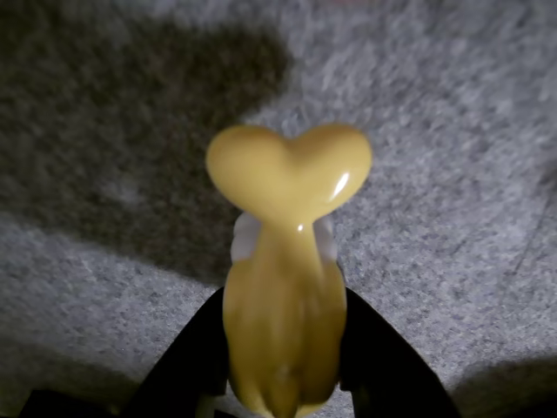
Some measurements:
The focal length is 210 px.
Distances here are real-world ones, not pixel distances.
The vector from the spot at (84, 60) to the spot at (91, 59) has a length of 0.3 cm.
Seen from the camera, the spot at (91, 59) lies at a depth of 8.6 cm.
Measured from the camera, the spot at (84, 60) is 8.6 cm away.
